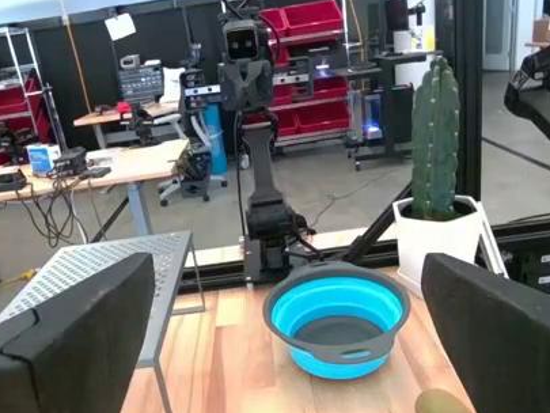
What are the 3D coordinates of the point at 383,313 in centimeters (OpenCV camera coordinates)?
(15.1, 14.9, 62.6)

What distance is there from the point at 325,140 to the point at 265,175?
13.478 feet

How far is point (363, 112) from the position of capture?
4124mm

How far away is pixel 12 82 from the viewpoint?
4135 mm

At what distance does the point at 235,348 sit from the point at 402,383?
0.24 metres

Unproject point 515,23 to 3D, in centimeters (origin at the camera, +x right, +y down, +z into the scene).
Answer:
(262.2, -199.8, 487.8)

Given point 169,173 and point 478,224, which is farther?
point 169,173

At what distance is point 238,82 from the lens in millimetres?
555

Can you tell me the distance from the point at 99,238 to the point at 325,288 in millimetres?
2924

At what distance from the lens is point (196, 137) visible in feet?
11.92

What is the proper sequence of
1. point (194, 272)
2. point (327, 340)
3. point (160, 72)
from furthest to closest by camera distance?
point (160, 72)
point (194, 272)
point (327, 340)

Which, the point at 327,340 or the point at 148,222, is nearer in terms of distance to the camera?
the point at 327,340

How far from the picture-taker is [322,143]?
4.95 meters

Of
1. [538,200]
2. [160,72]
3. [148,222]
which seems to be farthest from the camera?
[160,72]

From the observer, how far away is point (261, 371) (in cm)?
61.7

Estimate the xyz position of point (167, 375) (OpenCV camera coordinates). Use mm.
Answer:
(-155, 243, 628)

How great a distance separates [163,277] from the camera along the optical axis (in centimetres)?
58.3

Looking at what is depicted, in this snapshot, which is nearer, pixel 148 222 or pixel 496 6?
pixel 148 222

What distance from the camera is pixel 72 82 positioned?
432.9 cm

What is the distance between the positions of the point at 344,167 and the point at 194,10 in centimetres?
214.3

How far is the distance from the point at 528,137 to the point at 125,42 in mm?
4014

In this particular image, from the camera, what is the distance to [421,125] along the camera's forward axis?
2.192 ft

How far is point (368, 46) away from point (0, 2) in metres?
3.69
